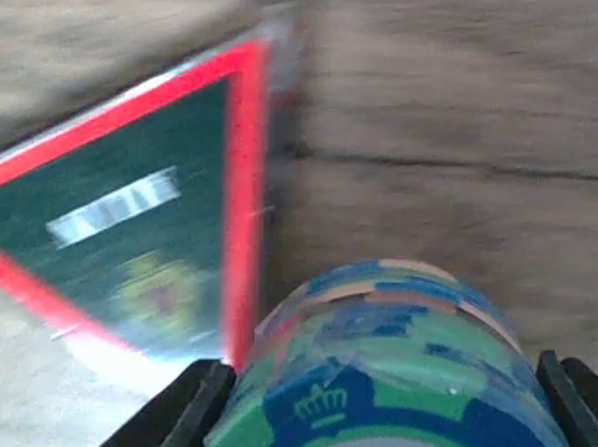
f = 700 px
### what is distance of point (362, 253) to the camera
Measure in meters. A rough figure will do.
0.11

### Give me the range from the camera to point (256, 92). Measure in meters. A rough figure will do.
0.09

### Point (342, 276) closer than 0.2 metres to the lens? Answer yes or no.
yes

